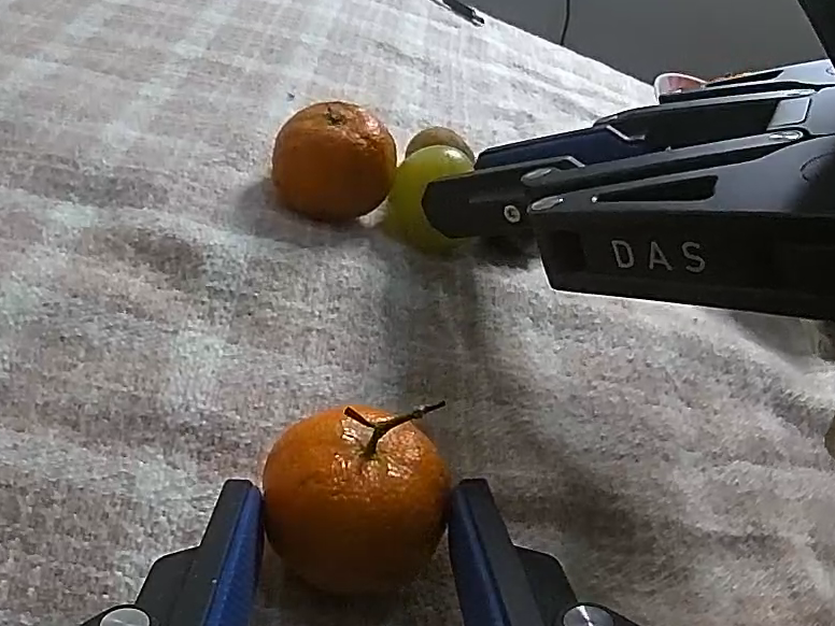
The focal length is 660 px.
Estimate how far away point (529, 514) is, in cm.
15.2
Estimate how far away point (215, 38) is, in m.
0.270
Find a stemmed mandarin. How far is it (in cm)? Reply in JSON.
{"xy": [354, 499], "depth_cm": 11.1}
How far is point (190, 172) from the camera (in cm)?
20.1
